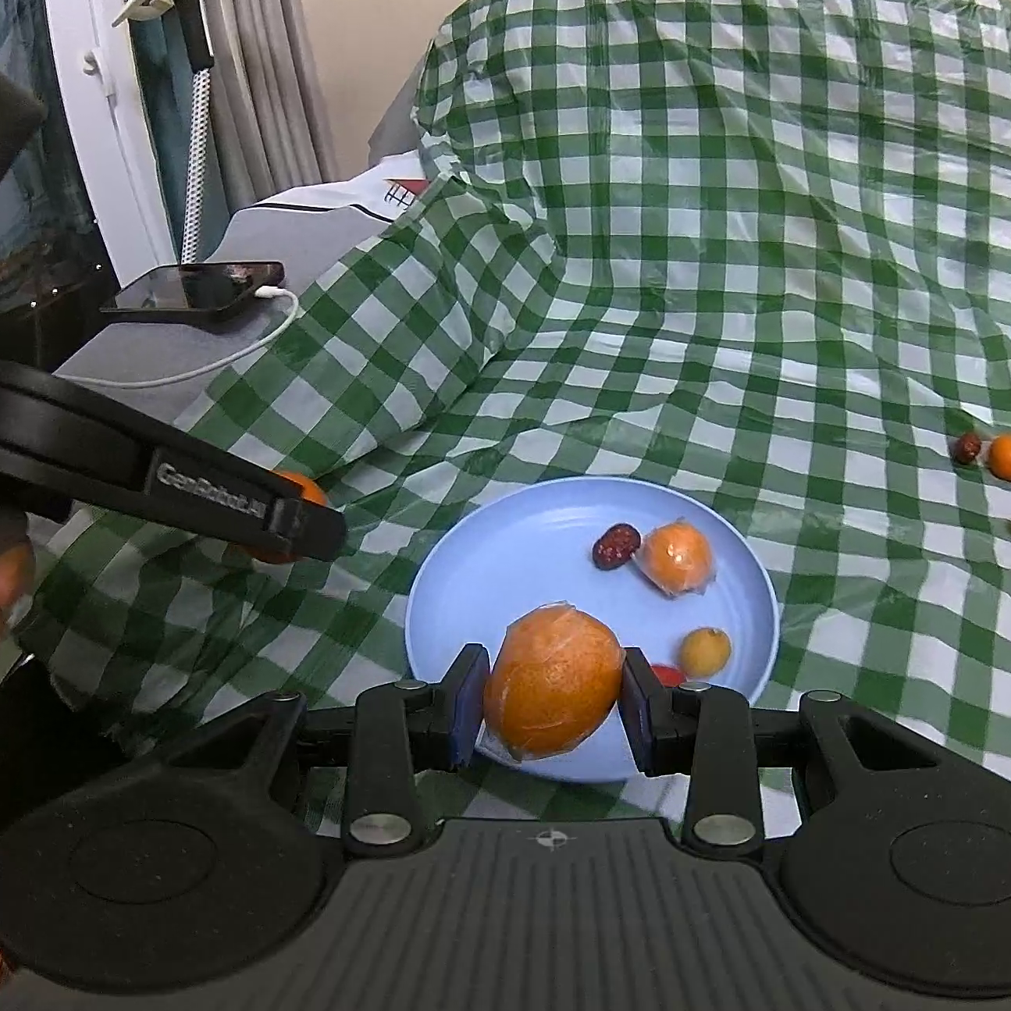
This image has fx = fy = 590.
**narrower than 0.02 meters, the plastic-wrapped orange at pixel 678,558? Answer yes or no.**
No.

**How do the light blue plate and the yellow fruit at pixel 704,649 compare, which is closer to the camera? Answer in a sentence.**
For the light blue plate versus the yellow fruit at pixel 704,649, closer to the camera is the yellow fruit.

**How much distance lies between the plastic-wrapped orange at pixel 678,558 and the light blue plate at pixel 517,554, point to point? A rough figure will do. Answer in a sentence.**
The actual distance between the plastic-wrapped orange at pixel 678,558 and the light blue plate at pixel 517,554 is close to 0.10 meters.

